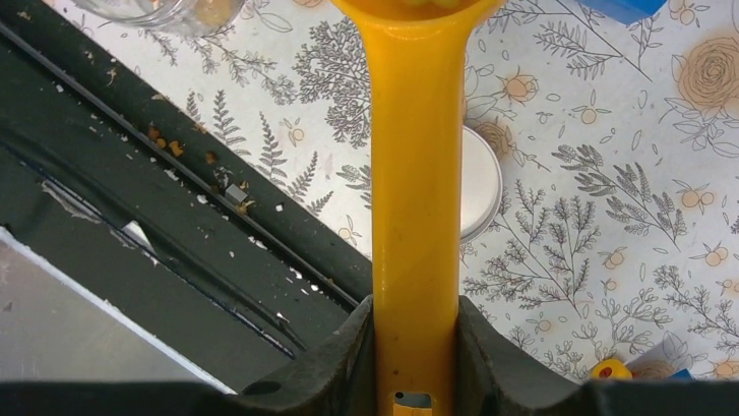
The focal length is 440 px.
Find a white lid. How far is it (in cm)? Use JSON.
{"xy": [482, 173], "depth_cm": 29.0}
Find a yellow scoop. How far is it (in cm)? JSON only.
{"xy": [416, 31], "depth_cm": 9.6}
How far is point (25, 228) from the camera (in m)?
0.319
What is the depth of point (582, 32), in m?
0.262
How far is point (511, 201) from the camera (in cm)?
29.6
